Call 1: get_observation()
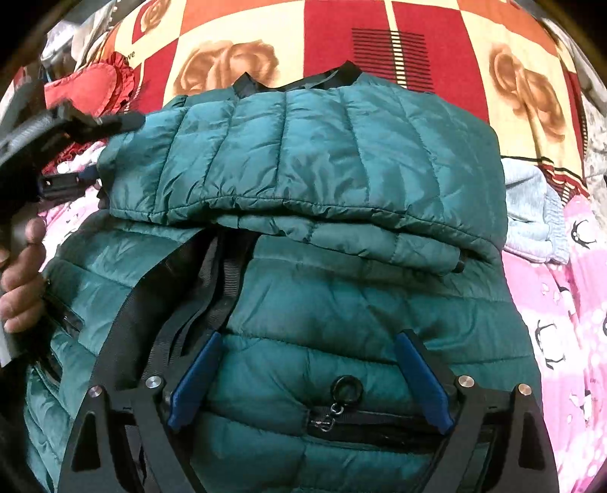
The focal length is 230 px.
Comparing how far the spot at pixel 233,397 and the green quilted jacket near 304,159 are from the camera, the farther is the green quilted jacket near 304,159.
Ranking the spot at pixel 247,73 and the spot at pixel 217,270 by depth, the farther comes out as the spot at pixel 247,73.
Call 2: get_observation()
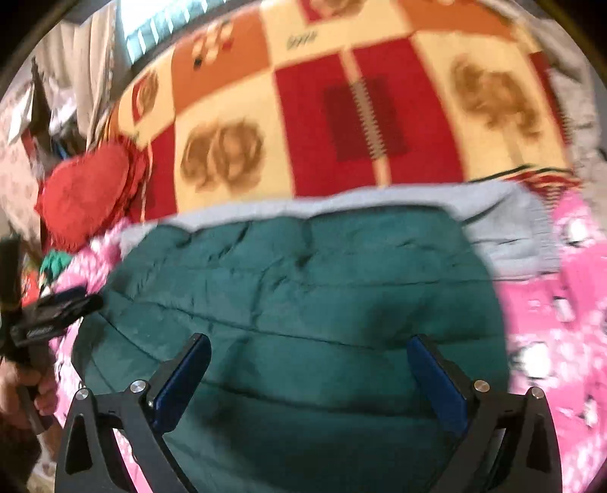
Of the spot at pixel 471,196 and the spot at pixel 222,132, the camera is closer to the spot at pixel 471,196.
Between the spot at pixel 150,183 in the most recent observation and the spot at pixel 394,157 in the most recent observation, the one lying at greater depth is the spot at pixel 150,183 in the most recent observation.
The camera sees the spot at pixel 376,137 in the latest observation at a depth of 292 millimeters.
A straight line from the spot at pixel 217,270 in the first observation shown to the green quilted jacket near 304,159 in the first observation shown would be 85 millimeters long.
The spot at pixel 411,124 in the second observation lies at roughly 268 millimeters from the camera.
